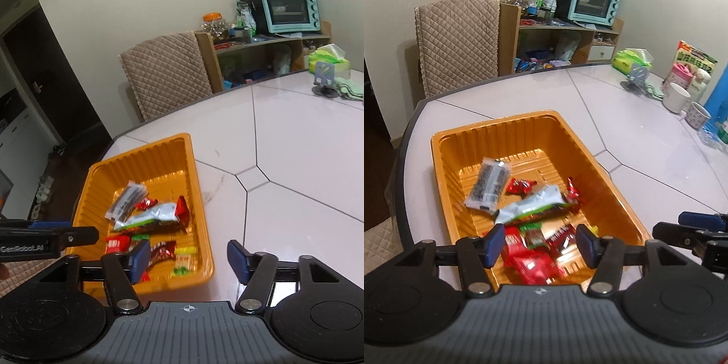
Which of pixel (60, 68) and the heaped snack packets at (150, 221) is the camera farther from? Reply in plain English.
Pixel (60, 68) is further away.
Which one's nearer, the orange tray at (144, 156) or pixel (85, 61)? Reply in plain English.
Should be the orange tray at (144, 156).
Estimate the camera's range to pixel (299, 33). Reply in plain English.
Its depth is about 35.8 inches.
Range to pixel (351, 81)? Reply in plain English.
17.2 inches or so.
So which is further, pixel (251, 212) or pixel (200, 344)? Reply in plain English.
Pixel (251, 212) is farther.
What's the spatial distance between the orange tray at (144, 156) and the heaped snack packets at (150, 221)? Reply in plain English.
Just about 5.6 inches.
